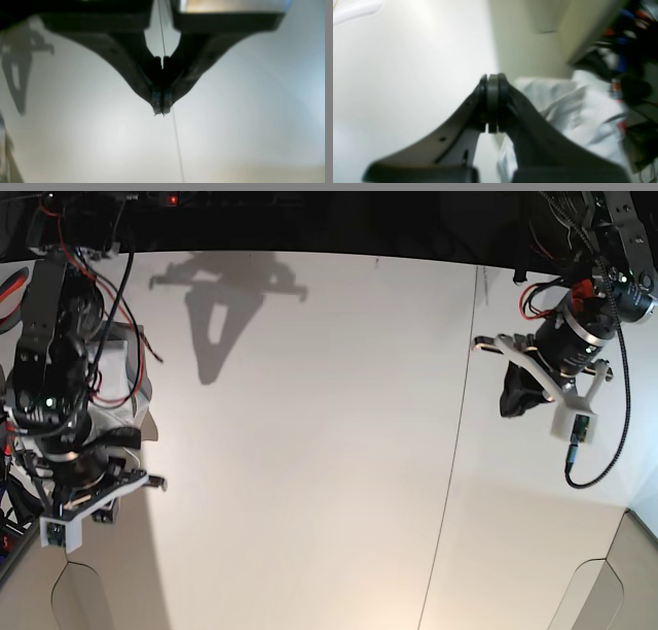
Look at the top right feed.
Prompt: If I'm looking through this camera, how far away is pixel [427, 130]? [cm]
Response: The camera sees pixel [427, 130] at a depth of 27.9 cm.

